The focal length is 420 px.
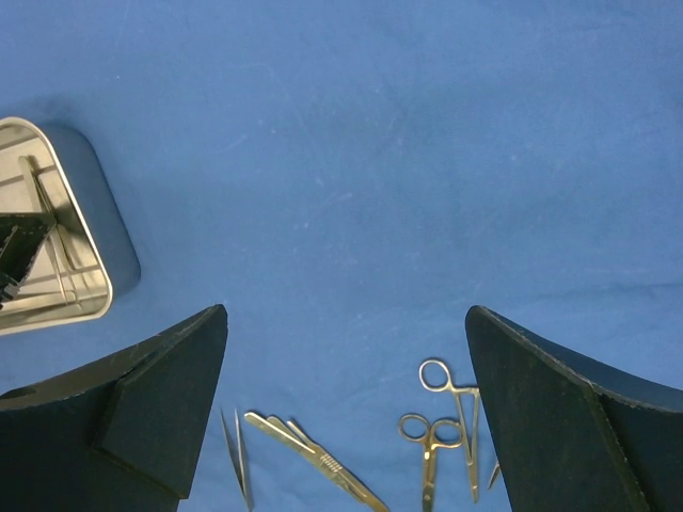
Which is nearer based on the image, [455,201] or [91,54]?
[455,201]

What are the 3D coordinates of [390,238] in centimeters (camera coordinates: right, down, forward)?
(2.9, -1.8, 30.7)

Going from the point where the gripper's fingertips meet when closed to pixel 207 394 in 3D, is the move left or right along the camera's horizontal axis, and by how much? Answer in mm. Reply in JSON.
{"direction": "left", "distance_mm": 42}

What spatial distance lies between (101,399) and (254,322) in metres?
0.282

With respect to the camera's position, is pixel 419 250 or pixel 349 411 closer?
pixel 419 250

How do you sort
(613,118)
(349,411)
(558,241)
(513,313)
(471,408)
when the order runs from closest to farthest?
(613,118) → (558,241) → (513,313) → (471,408) → (349,411)

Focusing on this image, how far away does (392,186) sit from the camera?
295 mm

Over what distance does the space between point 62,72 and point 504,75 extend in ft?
1.062

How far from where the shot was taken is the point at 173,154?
1.053 feet

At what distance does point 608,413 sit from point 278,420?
34.6cm

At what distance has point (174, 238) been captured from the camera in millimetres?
343

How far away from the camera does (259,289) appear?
34.2 cm

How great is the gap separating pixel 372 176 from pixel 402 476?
0.262m

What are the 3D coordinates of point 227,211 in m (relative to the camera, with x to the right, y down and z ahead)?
(-0.095, -0.040, 0.327)

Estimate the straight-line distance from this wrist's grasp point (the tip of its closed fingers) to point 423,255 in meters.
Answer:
0.167

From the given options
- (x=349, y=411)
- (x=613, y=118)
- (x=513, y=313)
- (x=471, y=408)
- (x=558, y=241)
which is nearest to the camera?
(x=613, y=118)

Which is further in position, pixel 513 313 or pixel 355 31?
pixel 513 313

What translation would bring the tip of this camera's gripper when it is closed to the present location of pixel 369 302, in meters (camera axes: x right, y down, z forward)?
(0.017, 0.013, 0.176)

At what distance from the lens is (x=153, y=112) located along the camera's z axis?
0.314 meters

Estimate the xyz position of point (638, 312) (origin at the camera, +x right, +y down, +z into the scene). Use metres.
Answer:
(0.198, 0.034, 0.285)

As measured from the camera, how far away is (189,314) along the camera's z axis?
0.363m

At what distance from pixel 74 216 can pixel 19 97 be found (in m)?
0.099

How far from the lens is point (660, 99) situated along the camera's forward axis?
0.246m

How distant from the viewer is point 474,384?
327mm

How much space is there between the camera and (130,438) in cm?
8.3

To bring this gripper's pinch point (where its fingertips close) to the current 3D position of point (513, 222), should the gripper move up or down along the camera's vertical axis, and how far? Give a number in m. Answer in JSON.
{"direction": "up", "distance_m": 0.045}

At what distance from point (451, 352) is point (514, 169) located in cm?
14.3
